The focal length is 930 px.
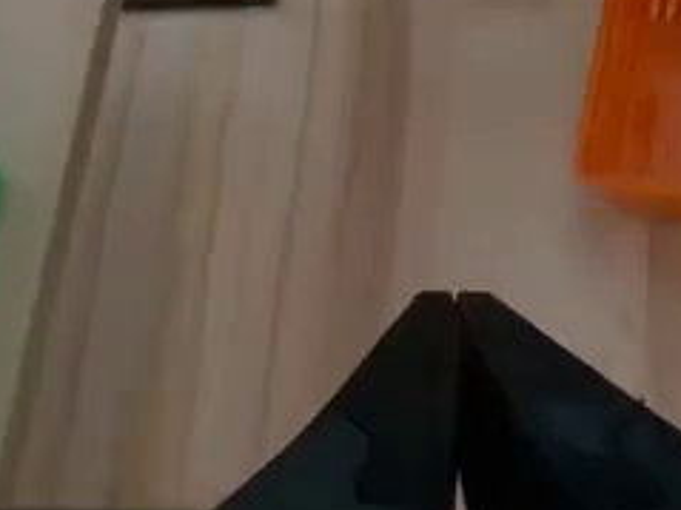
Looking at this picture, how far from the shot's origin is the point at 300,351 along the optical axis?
419 millimetres

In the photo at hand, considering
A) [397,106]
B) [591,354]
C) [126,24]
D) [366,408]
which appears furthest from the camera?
[126,24]

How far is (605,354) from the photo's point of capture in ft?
1.26

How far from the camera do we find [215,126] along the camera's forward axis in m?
0.47

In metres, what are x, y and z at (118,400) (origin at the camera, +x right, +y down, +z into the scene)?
(-0.101, 0.066, 0.433)

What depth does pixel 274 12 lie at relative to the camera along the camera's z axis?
0.48m

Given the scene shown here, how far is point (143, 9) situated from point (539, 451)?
472mm

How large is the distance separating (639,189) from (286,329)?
0.17 meters

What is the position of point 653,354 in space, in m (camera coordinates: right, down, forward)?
(0.130, 0.041, 0.380)

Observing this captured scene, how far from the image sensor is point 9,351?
0.28 meters

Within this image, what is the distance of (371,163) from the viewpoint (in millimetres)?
438

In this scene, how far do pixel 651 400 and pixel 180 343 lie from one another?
209 millimetres

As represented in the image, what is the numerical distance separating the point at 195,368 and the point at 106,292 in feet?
0.20

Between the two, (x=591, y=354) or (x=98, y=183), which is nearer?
(x=591, y=354)

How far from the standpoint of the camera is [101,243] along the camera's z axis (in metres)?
0.46

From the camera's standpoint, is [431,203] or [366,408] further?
[431,203]

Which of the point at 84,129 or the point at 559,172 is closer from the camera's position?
the point at 84,129

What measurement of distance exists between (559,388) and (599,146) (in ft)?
1.02

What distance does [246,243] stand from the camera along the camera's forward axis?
17.38 inches

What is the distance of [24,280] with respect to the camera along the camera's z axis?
286 mm

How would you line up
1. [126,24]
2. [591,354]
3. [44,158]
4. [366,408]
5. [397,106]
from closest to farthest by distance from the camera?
[366,408] < [44,158] < [591,354] < [397,106] < [126,24]

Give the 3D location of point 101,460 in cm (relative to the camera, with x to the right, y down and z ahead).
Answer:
(-10.7, 9.1, 42.6)
